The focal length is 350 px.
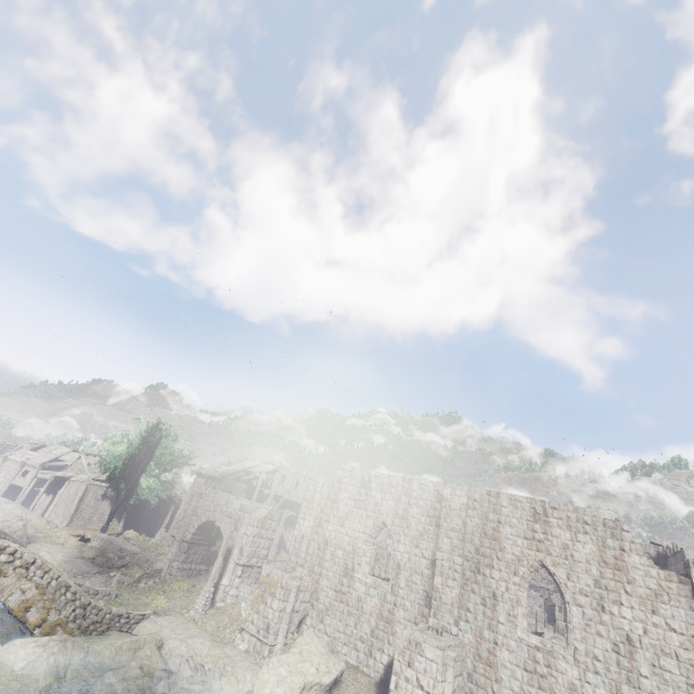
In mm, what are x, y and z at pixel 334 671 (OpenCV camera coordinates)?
(-555, 14449, 15438)

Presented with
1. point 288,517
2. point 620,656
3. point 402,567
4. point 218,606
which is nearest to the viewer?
point 620,656

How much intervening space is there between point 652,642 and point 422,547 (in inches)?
377

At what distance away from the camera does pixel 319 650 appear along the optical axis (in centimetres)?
1609

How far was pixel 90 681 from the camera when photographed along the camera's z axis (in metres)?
14.7

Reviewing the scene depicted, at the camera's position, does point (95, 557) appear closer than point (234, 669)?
No

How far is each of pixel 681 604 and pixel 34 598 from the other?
26.7 m

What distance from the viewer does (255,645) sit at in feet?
60.1

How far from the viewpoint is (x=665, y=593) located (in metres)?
13.8

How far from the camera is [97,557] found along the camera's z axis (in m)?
26.6

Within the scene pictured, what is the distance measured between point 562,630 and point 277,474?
28.1 m

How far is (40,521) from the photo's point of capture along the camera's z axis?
3192cm

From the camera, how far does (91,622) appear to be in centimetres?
1705

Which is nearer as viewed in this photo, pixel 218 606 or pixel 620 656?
pixel 620 656

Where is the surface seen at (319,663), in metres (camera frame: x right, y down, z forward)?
(-1.23, 14.10, 15.48)

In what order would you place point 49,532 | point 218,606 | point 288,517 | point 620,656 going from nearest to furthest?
1. point 620,656
2. point 218,606
3. point 49,532
4. point 288,517

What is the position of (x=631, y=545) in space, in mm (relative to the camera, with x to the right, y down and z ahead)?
(12324, 8615, 15023)

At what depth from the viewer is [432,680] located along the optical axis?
13.8 meters

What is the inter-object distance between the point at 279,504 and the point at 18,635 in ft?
73.7

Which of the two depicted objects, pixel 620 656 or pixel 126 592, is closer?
pixel 620 656

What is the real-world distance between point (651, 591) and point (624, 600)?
1074mm

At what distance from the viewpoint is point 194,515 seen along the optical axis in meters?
27.2

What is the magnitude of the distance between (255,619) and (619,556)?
1830 cm
